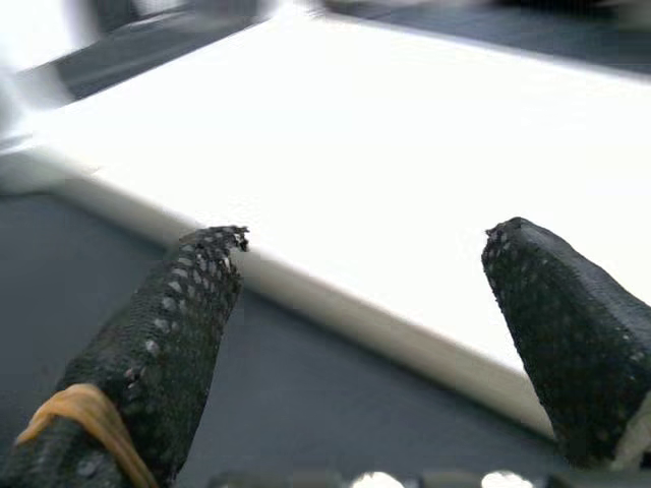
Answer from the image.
From the lens, the surface at (620,333) is about 60 millimetres away.
Seen from the camera, the surface at (616,290) lies at a depth of 67 millimetres.
The photo places the surface at (186,433) at a depth of 67 millimetres.
